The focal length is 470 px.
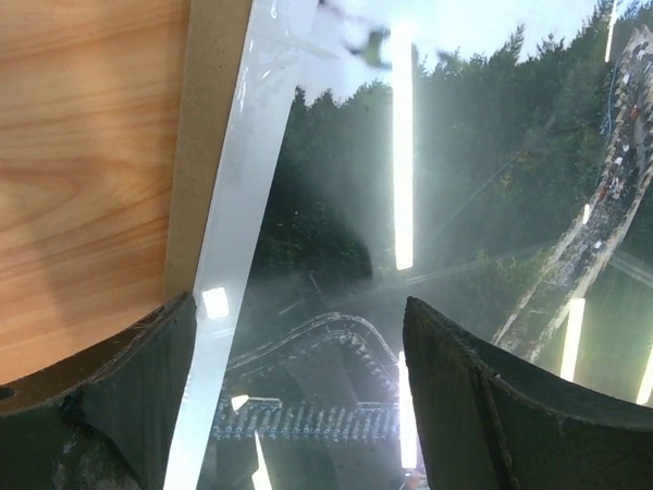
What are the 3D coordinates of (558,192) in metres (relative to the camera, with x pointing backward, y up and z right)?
(-0.172, 0.019, 0.083)

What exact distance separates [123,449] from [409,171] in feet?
0.367

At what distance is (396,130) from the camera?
5.71 inches

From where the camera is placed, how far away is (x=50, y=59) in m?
0.115

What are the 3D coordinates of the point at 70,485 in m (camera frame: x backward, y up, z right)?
(-0.065, -0.035, -0.037)

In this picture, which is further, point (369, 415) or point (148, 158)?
point (369, 415)

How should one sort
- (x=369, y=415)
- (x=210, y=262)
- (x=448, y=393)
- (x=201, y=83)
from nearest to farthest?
1. (x=448, y=393)
2. (x=201, y=83)
3. (x=210, y=262)
4. (x=369, y=415)

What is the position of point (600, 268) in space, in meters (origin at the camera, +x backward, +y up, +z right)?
(-0.195, -0.009, 0.110)

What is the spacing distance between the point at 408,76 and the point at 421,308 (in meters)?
0.067

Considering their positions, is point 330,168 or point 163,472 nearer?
point 163,472

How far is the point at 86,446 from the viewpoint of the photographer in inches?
2.75

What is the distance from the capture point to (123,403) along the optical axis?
84 mm

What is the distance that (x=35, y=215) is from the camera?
5.10 inches

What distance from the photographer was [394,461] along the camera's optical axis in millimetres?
209

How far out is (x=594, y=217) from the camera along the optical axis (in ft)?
0.598

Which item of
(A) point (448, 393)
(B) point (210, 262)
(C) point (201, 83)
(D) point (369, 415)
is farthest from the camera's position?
(D) point (369, 415)

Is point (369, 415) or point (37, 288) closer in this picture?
point (37, 288)

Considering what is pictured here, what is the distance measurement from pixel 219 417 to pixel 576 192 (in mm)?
156

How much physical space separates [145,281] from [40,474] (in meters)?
0.094

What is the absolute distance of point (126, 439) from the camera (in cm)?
8.6

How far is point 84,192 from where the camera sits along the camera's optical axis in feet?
0.429

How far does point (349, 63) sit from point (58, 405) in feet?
0.361

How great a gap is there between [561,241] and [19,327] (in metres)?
0.192
